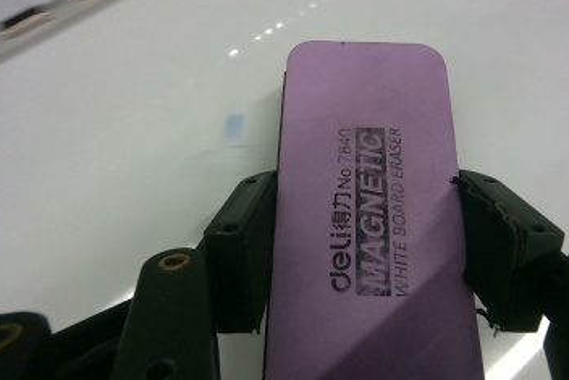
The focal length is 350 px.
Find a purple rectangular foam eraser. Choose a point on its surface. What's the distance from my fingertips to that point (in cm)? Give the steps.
Where the fingertips would meet: at (363, 209), depth: about 11.4 cm
Purple rectangular foam eraser: at (372, 314), depth: about 7.7 cm
Ahead = object depth - fingertip depth = 7.7 - 11.4 = -3.7 cm
Right of the fingertips: about -0.1 cm
Down from the fingertips: about 2.1 cm
Distance = sqrt(ahead^2 + right^2 + down^2) = sqrt((-3.7)^2 + (-0.1)^2 + 2.1^2) = 4.3 cm
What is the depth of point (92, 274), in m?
0.117
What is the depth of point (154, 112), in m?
0.138
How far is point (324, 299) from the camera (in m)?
0.077
